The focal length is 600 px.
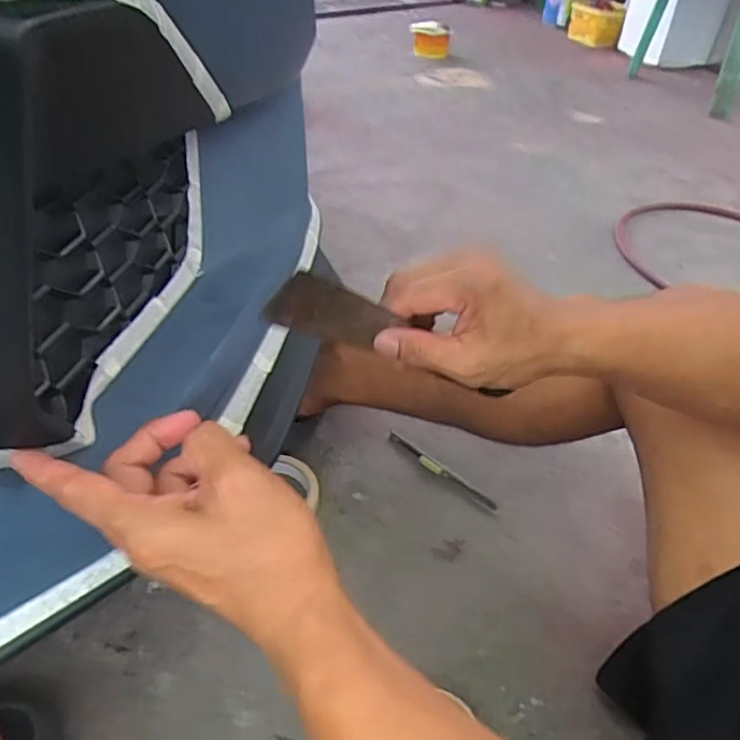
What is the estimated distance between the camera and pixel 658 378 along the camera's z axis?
38.3 centimetres

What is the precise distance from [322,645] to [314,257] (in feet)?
1.629

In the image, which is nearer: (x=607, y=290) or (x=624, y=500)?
(x=624, y=500)

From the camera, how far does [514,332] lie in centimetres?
37.0

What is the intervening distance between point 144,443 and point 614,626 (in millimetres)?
462

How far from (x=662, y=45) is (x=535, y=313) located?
8.351 feet

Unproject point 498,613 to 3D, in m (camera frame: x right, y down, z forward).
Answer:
(0.119, 0.226, 0.560)

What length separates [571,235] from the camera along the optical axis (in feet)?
3.919

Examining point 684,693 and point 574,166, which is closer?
point 684,693

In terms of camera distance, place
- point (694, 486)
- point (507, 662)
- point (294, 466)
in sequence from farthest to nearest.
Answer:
point (294, 466)
point (507, 662)
point (694, 486)

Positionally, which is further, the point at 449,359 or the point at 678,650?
the point at 678,650

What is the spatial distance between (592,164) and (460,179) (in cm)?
39.6

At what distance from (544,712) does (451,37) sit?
2.489 metres

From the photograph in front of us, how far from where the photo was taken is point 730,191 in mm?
1369

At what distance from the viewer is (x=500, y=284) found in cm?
36.2

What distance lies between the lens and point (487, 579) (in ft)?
1.926

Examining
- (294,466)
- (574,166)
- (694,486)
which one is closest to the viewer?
(694,486)

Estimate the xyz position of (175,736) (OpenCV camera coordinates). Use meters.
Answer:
(-0.151, 0.285, 0.471)

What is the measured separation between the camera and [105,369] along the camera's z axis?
390 mm

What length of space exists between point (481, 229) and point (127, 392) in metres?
0.917

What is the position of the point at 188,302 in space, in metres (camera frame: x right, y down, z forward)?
(-0.138, -0.051, 0.461)

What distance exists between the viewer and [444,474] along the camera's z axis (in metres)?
0.678

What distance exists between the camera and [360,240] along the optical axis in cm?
113.8
